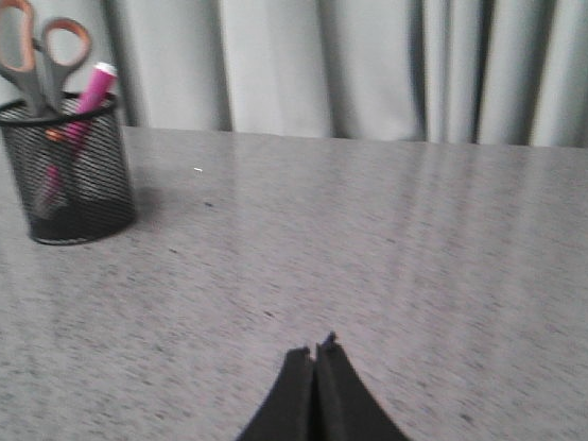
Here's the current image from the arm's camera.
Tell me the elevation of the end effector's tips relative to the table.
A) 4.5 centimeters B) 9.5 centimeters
B

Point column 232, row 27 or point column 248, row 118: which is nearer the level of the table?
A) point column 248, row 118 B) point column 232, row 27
A

